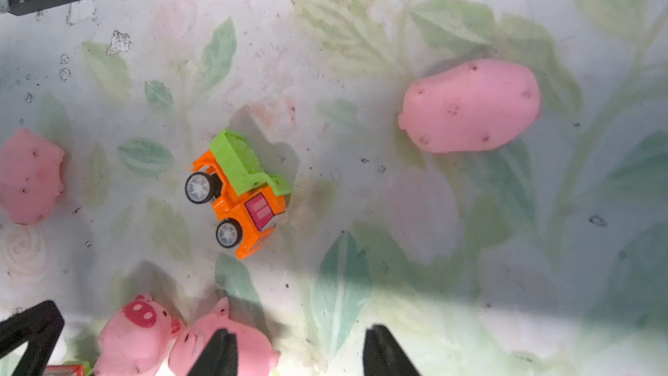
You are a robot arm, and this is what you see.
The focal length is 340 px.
In the end effector's own frame, reaching the orange-and-green truck near <248, 193> takes a move of 1.9 cm left, 0.4 cm up and 6.2 cm forward.
